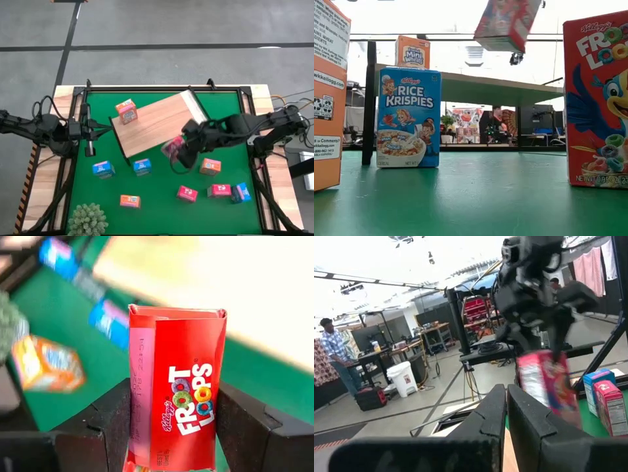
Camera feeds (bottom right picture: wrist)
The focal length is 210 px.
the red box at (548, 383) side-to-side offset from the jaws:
Right 7.8 cm.
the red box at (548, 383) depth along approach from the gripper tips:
17.6 cm.
